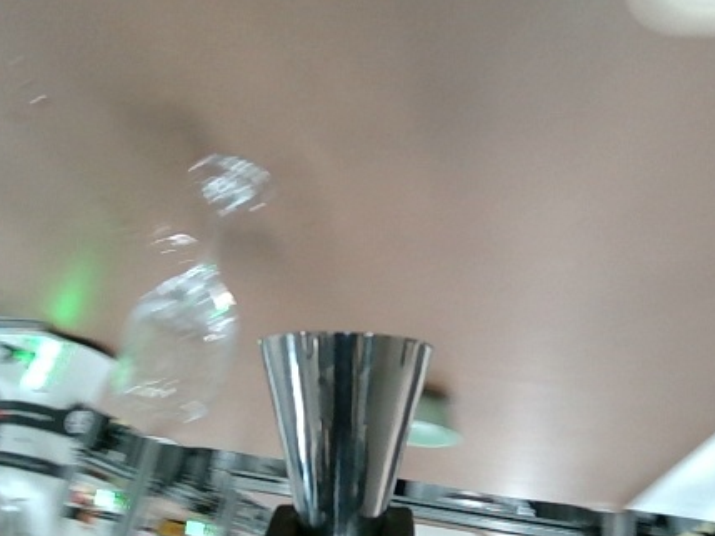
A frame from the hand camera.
Point (300, 180) is less than 100 cm from camera, true?
A: Yes
B: No
A
Please tell me the depth of the steel cone at (344, 426) as seen from the camera.
A: 13.5 cm
B: 6.1 cm
A
Work out how far point (159, 307) is from the camera's viewpoint.
A: 47.5 cm
B: 92.9 cm
A
From the camera's viewpoint, is point (195, 192) closer in than point (270, 85)?
A: Yes
B: No
B
